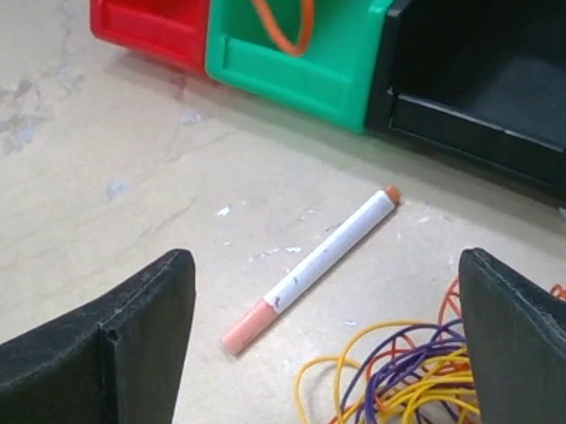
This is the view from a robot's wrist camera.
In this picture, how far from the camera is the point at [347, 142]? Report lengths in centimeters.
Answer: approximately 37 centimeters
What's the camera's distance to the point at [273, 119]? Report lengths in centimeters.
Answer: approximately 40 centimeters
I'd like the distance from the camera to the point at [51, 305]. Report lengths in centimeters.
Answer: approximately 38 centimeters
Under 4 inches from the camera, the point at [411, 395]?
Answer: nope
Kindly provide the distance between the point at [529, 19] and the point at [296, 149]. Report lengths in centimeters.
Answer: approximately 17 centimeters
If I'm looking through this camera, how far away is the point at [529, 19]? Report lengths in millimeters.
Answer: approximately 380 millimeters
